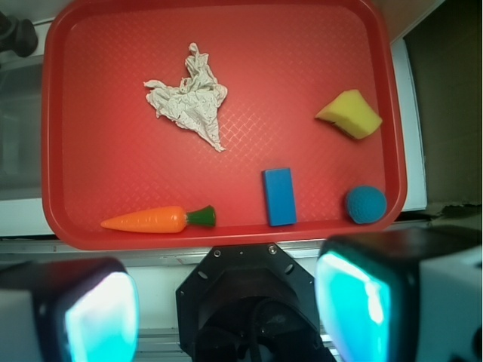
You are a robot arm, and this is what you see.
The z-distance from the camera to the carrot is 26.3 centimeters.
The real width of the blue ball is roughly 4.3 centimeters.
Looking through the camera, the red tray is about 29.4 centimeters away.
The scene depth at the blue ball is 26.1 centimeters.
